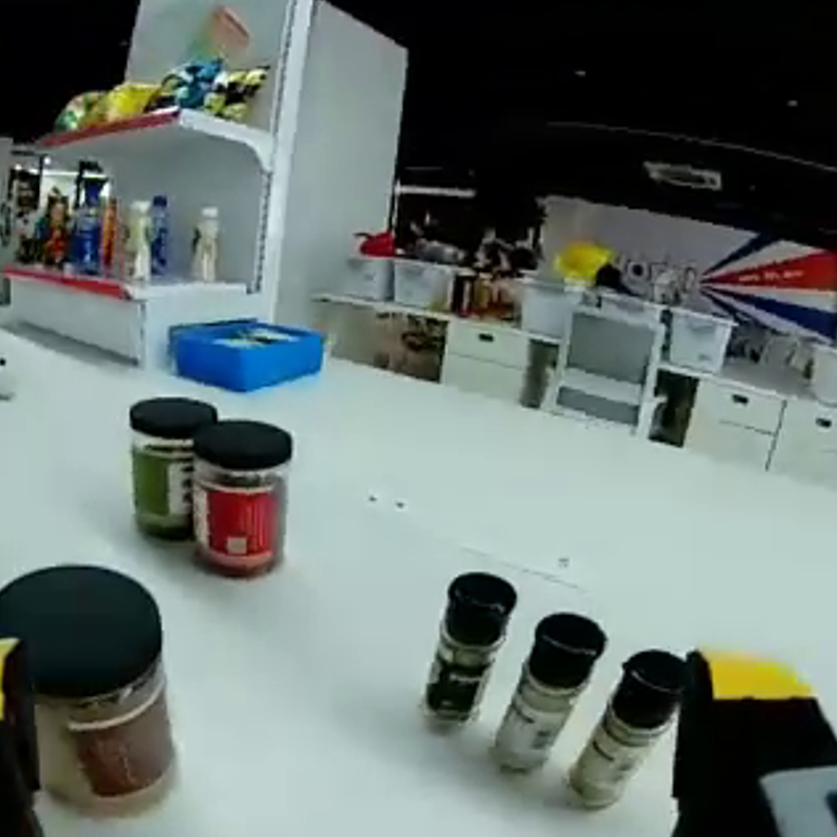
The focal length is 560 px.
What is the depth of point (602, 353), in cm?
224.0
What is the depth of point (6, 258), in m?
4.441
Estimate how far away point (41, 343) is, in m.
1.221
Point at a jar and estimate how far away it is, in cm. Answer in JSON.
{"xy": [86, 626], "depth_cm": 20.9}
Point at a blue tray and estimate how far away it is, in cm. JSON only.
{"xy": [229, 353], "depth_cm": 100.2}
